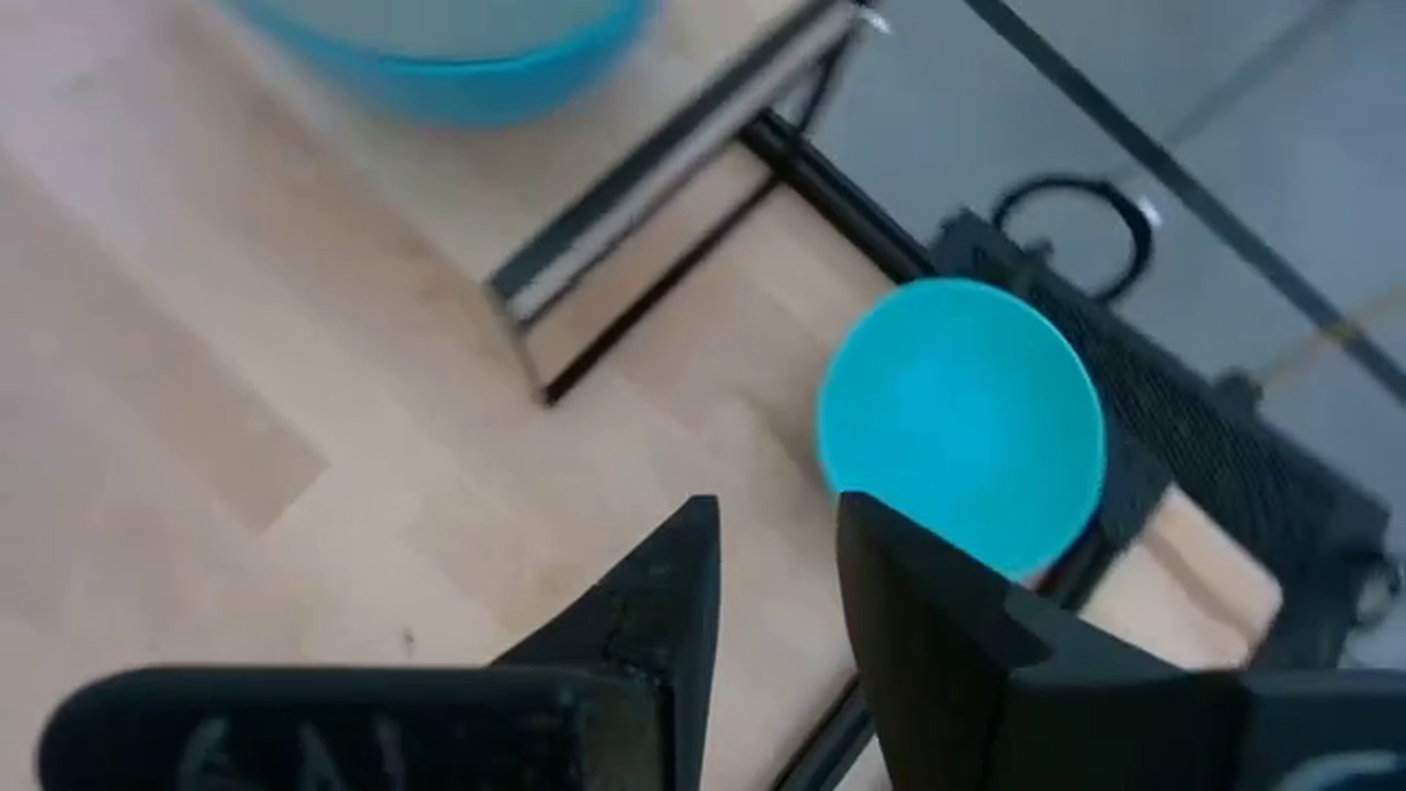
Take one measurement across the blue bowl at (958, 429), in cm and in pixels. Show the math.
Physical span: about 15.2 cm
Edges: (837, 351), (1101, 482)
Apparent span = sqrt((1101 - 837)^2 + (482 - 351)^2) = 295 px
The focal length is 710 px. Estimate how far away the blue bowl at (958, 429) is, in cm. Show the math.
Distance from the camera = focal length * physical span / apparent span = 710 * 15.2 / 295 = 36.6 cm
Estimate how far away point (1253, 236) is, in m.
1.531
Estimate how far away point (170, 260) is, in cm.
37.4
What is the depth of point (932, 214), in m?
1.417
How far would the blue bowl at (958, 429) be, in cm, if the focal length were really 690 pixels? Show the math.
Distance from the camera = focal length * physical span / apparent span = 690 * 15.2 / 295 = 35.6 cm
